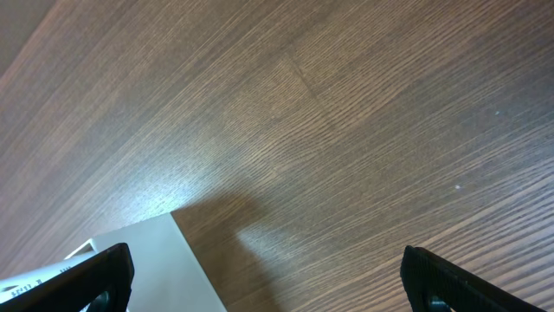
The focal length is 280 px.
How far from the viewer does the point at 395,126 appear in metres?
0.25

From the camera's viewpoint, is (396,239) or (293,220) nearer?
(396,239)

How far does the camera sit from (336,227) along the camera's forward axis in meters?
0.27

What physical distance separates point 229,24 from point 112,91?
0.18m

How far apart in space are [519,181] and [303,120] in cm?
18.7

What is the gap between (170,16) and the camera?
1.074 ft

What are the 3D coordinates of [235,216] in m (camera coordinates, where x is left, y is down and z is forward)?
(0.042, 0.067, 0.308)

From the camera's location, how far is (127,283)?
0.300ft

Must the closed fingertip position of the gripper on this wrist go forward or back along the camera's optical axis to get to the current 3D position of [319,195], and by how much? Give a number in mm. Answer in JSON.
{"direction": "forward", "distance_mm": 183}

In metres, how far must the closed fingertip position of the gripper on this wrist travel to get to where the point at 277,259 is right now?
0.21

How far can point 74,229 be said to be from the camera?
0.39 m

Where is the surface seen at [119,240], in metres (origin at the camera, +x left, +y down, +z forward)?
(0.146, 0.081, 0.263)

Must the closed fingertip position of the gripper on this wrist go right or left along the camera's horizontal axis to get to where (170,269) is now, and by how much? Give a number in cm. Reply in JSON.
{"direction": "left", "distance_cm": 10.7}

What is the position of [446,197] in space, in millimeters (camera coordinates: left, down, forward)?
(-149, 37, 243)

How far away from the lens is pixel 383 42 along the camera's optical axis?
0.26 metres

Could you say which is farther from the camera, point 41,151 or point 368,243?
point 41,151

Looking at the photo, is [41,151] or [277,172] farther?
[41,151]

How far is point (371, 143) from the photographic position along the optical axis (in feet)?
0.86

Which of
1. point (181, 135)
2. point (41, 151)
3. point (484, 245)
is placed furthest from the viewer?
point (41, 151)

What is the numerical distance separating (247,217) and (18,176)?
38.5 cm

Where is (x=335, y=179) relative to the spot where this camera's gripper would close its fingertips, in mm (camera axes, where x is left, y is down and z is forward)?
(-59, -11, 178)

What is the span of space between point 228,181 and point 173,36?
18.1 cm

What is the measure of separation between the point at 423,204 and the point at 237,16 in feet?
0.86

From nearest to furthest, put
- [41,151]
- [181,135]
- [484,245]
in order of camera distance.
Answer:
[484,245]
[181,135]
[41,151]

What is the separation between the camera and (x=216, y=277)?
31.9cm

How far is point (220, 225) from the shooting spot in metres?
0.32

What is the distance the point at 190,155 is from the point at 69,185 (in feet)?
0.68
